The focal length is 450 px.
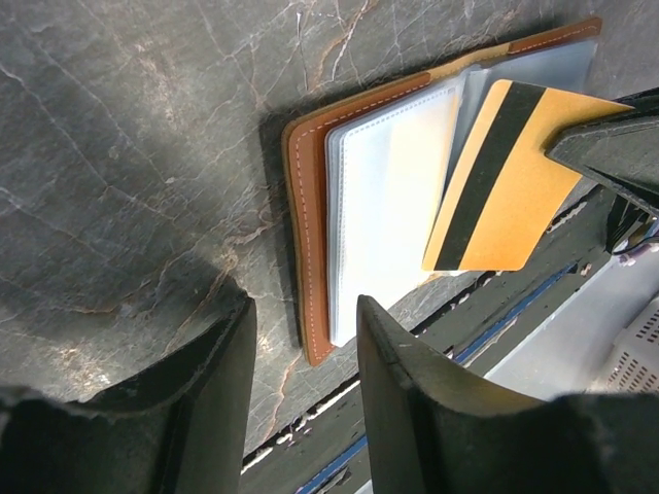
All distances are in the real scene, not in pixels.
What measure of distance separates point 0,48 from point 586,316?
0.53m

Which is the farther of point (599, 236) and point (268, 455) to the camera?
point (599, 236)

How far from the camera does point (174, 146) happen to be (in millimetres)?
107

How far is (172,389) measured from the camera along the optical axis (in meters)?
0.07

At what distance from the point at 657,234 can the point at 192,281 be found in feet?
1.62

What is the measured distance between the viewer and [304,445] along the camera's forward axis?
8.85 inches

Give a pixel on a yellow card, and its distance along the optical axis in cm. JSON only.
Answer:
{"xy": [495, 185], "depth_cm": 18.4}

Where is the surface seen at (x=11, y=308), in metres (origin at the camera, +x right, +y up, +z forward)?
(-0.074, -0.014, 0.100)

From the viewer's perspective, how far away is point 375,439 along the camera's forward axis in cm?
10.0

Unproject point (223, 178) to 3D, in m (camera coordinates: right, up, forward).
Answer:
(-0.029, 0.019, 0.120)

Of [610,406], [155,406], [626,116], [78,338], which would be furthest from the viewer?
[626,116]

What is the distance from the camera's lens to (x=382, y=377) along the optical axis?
0.295ft

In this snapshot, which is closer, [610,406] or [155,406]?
[610,406]

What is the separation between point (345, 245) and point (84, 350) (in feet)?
0.28

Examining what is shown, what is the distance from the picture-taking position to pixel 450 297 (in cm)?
24.9

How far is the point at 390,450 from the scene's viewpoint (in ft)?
0.27

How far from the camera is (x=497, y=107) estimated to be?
16.0 centimetres

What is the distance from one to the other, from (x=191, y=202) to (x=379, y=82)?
6.9 cm
